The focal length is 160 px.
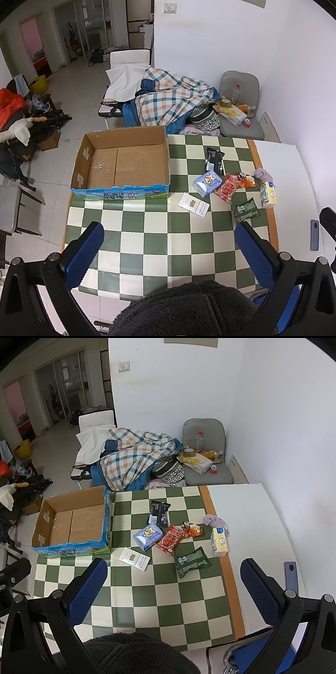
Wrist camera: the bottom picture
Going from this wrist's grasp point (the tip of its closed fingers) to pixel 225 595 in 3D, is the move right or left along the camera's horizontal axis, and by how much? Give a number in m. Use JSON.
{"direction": "right", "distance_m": 0.197}

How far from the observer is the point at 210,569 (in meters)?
0.532

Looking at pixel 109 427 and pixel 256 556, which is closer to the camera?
pixel 256 556

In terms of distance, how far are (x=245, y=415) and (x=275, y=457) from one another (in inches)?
18.32

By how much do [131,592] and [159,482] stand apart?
0.984m

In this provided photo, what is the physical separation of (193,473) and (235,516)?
2.265ft

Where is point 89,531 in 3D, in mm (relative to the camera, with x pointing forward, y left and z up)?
(615, 333, -101)

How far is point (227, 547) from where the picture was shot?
23.04 inches

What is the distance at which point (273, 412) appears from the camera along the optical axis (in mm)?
676

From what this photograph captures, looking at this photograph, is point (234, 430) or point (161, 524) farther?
point (234, 430)

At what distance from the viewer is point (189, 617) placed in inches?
16.83

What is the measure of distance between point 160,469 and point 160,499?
1.905ft

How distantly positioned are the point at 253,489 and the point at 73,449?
2898mm

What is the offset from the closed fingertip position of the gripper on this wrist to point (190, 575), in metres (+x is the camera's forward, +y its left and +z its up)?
(0.392, -0.073, -0.197)

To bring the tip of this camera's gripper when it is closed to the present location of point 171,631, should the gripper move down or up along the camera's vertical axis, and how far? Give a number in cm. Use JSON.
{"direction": "down", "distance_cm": 35.6}

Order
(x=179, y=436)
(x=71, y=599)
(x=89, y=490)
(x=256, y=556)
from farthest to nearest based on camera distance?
(x=179, y=436) → (x=89, y=490) → (x=256, y=556) → (x=71, y=599)

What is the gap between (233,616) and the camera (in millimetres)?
418

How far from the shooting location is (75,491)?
632 mm

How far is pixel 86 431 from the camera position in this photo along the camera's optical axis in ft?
4.433

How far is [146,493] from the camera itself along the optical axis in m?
0.754

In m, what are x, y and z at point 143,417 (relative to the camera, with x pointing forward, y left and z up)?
(1.220, 0.214, 0.770)

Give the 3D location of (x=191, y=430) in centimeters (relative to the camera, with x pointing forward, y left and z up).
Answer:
(128.8, -20.5, 67.2)

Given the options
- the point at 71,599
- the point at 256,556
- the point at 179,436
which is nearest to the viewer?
the point at 71,599

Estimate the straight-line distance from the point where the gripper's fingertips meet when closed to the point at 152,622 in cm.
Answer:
44.4

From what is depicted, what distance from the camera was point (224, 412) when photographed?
1.200 meters

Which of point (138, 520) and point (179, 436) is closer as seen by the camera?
point (138, 520)

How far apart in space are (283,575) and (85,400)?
509.4 centimetres
